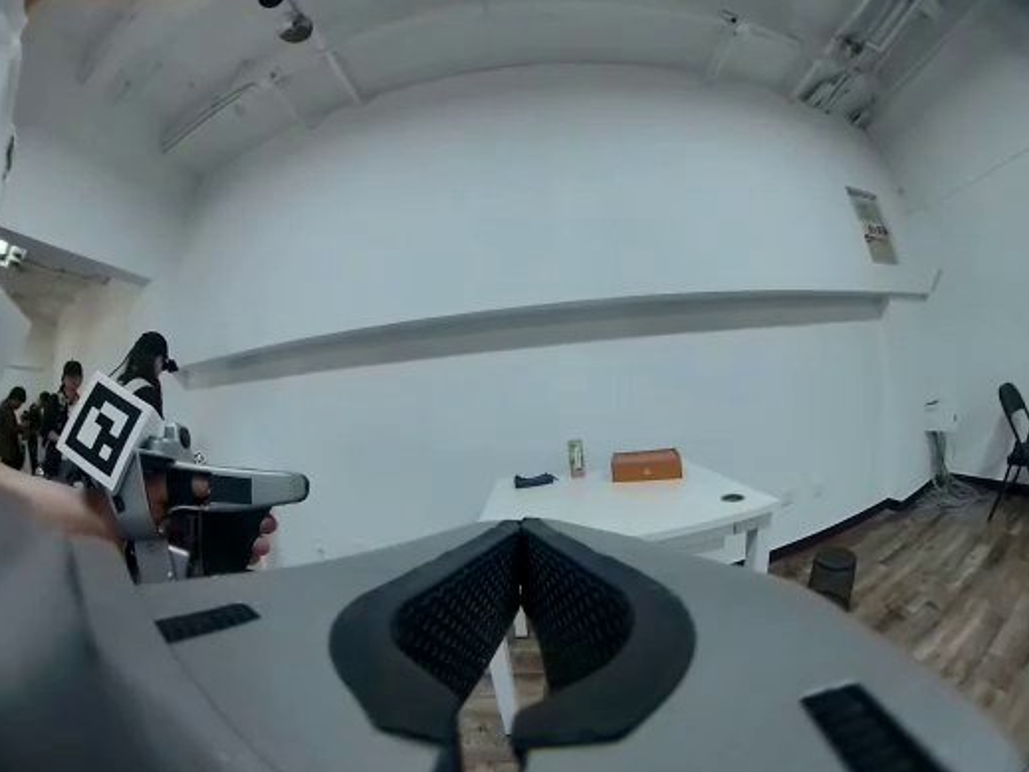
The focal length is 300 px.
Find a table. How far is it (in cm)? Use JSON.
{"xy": [627, 507], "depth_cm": 77.6}
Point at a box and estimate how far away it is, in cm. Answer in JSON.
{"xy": [647, 463], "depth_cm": 97.5}
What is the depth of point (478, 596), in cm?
8.0
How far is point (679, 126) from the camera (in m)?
1.290
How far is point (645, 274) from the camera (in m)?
1.227
